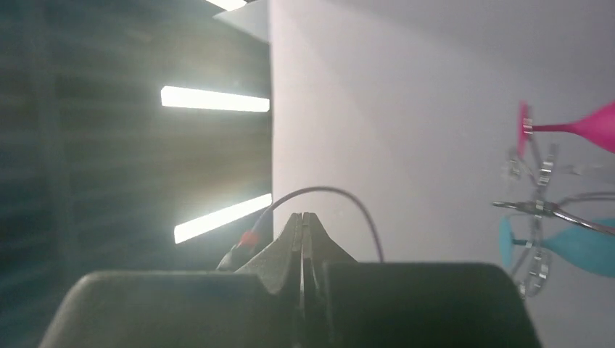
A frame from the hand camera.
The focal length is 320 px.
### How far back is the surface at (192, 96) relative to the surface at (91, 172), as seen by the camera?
About 1.0 feet

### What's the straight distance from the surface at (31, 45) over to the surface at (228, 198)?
About 5.8 feet

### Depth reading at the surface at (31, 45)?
About 4.9 feet

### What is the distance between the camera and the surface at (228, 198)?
About 9.6 feet

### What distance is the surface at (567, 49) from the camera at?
About 2.1 feet

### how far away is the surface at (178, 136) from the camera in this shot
About 7.7 feet

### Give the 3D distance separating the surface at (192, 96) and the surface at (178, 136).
About 1.2 feet

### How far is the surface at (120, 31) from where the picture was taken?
About 6.0 feet

